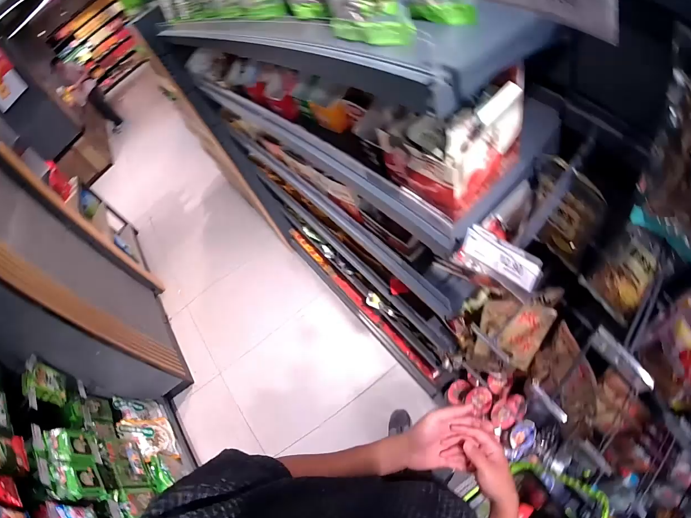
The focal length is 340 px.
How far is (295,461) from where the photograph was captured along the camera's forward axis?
0.450m

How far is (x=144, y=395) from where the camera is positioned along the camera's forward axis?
62.83 inches

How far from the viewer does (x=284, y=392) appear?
1.685 metres

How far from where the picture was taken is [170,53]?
98.6 cm

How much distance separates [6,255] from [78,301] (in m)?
0.419

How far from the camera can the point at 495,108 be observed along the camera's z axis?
365mm

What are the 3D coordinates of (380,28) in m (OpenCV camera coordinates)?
(0.046, -0.229, 0.289)

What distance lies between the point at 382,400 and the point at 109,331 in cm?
134.8

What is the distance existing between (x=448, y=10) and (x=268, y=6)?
33.6 cm

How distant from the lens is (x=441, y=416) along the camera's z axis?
0.466m

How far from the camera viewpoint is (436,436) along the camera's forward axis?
471 mm

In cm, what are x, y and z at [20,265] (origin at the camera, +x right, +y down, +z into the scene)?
(-128.5, 4.5, 91.0)

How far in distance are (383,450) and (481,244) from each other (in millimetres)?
322

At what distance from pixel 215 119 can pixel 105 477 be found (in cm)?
166.6

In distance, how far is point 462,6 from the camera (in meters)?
0.287

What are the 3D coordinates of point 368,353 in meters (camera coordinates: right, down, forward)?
(0.125, 0.473, 1.692)

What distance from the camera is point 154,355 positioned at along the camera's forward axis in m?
1.640

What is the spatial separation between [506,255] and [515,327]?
422mm
